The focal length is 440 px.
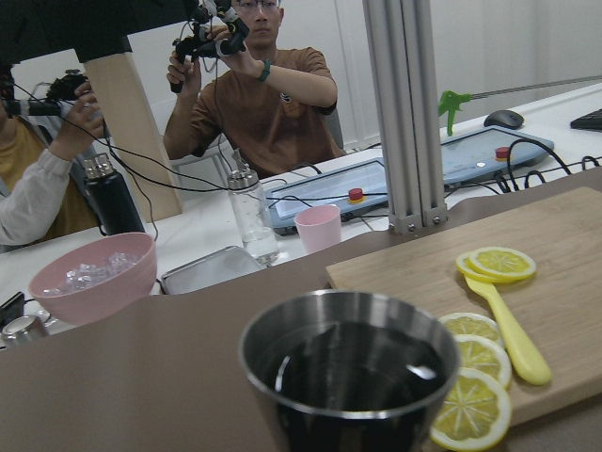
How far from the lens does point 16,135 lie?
130.1 centimetres

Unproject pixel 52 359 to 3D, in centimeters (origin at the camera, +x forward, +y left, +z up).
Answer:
(47.2, 27.0, -14.1)

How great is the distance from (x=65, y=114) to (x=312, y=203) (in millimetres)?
663

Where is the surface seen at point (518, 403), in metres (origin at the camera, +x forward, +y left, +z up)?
(0.282, -0.140, -0.113)

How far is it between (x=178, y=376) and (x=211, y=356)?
34mm

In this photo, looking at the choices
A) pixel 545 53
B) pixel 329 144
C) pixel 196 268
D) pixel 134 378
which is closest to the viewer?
pixel 134 378

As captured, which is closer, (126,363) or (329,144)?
(126,363)

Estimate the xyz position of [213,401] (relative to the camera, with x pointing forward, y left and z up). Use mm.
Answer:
(366, 74, -145)

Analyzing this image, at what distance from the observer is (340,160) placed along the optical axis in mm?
1192

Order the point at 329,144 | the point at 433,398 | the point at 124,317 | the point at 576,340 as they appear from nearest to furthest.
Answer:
the point at 433,398
the point at 576,340
the point at 124,317
the point at 329,144

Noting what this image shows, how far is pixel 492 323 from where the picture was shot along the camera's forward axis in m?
0.34

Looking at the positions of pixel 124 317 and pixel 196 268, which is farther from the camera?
pixel 196 268

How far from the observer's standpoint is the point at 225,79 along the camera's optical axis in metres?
1.41

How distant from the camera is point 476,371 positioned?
11.75 inches

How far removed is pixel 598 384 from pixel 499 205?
296 millimetres

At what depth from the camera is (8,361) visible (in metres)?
0.49

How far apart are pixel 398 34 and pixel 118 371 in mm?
440

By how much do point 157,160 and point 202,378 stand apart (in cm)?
76.6

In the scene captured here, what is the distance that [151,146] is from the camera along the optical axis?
3.420 feet

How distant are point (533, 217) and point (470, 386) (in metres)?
0.27

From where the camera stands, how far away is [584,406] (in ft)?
0.94

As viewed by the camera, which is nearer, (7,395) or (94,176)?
(7,395)

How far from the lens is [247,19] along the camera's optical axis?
48.63 inches
